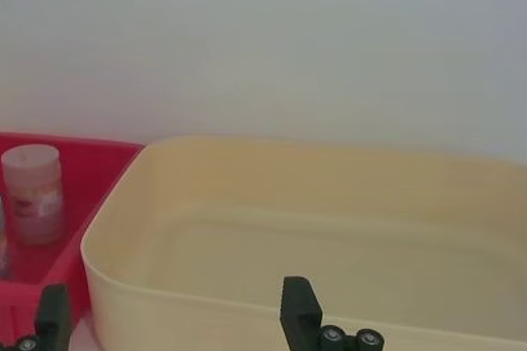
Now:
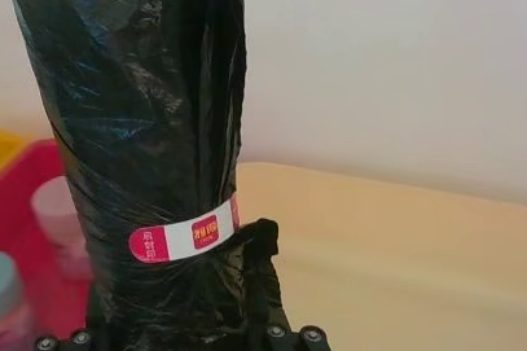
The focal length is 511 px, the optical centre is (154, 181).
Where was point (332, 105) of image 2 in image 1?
[216, 87]
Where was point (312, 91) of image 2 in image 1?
[200, 76]
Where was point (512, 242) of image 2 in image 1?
[362, 175]
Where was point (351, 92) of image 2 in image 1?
[231, 73]
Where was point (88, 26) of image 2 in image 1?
moved
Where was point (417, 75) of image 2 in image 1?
[280, 52]
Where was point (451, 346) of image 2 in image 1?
[336, 257]
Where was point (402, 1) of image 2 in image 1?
out of view
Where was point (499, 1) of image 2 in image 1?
out of view
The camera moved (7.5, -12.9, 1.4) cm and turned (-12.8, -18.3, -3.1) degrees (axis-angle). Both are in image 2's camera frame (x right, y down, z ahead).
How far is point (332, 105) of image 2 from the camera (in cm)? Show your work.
Same point in image 1: (216, 87)
Lens distortion: small
Without the rotation = (216, 87) rotated by (12.8, 18.3, 3.1) degrees = (417, -47)
Parallax in y = -47 - 105 = -152 px
Pixels from centre = -47 - 181 = -228 px
Depth = (focal length × move down - pixels from centre × move ahead) / parallax = (511 × (-12.9) - (-228) × 1.4) / (-152) = (-6591.9 - (-319.2)) / (-152) = -6272.7 / (-152) = 41.3 cm
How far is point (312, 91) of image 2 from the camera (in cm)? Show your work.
Same point in image 1: (200, 76)
Lens distortion: small
Without the rotation = (200, 76) rotated by (12.8, 18.3, 3.1) degrees = (398, -60)
Parallax in y = -60 - 91 = -151 px
Pixels from centre = -60 - 181 = -241 px
Depth = (focal length × move down - pixels from centre × move ahead) / parallax = (511 × (-12.9) - (-241) × 1.4) / (-151) = (-6591.9 - (-337.4)) / (-151) = -6254.5 / (-151) = 41.4 cm
